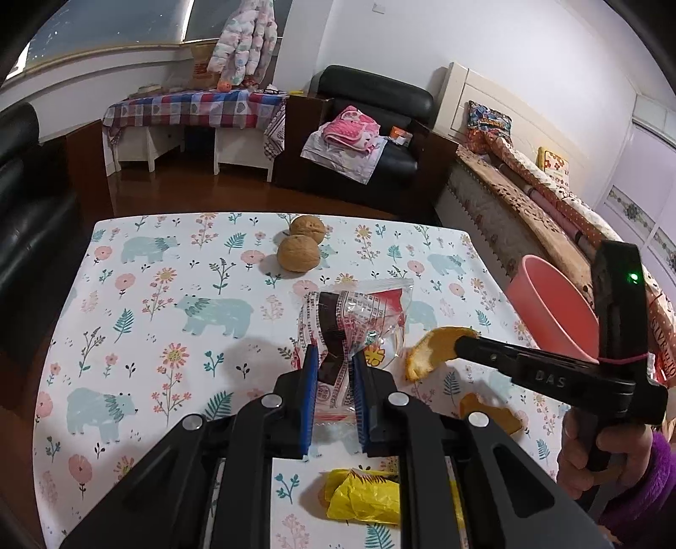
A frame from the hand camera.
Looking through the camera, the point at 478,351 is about 168 millimetres away.
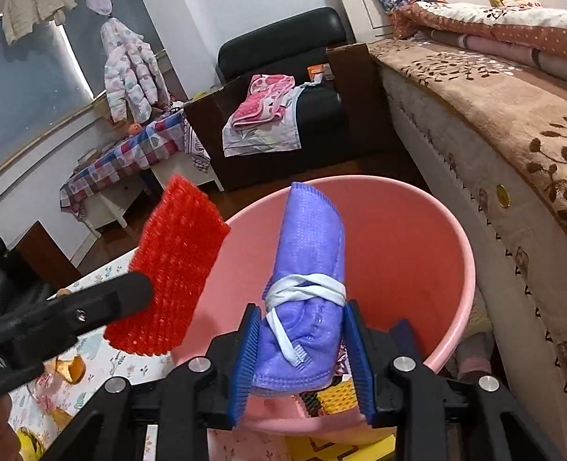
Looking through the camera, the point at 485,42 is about 543 millimetres away.
